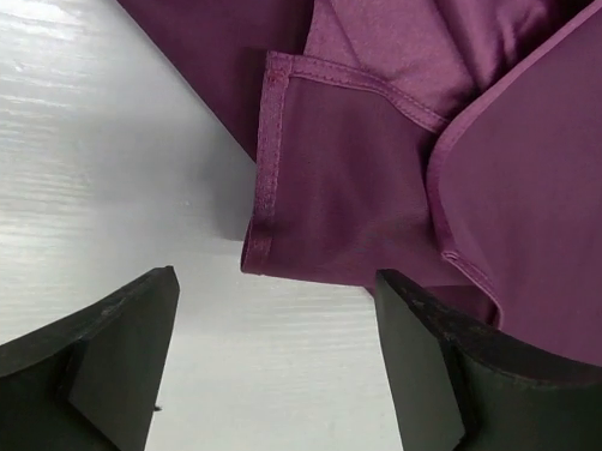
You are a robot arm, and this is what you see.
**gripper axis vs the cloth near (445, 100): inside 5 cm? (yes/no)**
no

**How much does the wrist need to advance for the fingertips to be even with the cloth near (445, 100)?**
About 83 mm along the axis.

